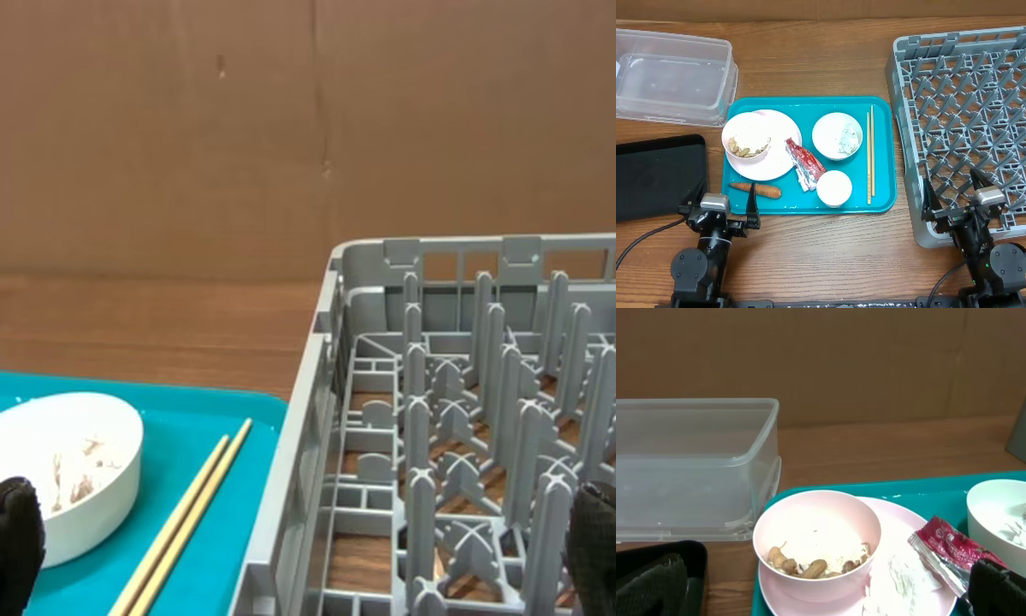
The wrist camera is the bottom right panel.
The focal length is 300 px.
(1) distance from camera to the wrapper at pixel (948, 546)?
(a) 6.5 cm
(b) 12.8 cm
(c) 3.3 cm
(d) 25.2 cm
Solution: (d)
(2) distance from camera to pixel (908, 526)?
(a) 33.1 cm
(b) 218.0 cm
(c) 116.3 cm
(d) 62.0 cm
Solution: (a)
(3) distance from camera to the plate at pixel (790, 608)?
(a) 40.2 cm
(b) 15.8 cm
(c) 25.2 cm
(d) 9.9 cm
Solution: (c)
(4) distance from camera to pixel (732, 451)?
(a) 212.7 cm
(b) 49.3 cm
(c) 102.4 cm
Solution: (b)
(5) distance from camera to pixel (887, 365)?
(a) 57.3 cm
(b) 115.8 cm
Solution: (a)
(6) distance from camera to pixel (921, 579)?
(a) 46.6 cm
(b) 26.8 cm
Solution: (b)
